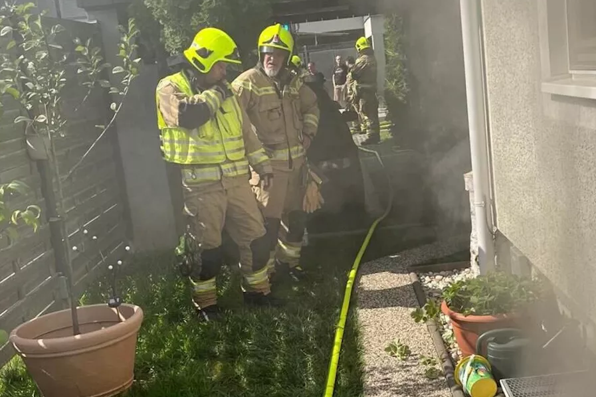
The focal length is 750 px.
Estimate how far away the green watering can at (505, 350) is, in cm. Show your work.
Opposite edges: (476, 346), (528, 346)
Actual size: about 27.6 cm
Apparent size = 528 - 476 = 52 px
Distance from the camera = focal length * actual size / apparent size = 750 * 27.6 / 52 = 398.1 cm
